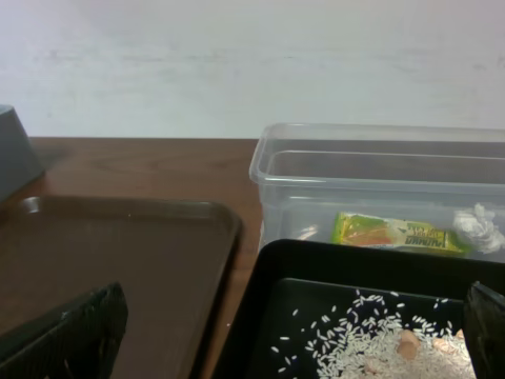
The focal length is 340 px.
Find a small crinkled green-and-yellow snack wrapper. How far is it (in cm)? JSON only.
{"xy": [363, 231], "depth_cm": 32.2}
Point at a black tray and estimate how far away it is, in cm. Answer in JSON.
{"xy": [309, 274], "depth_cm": 32.2}
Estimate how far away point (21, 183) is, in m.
0.476
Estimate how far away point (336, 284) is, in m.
0.320
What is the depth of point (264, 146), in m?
0.337
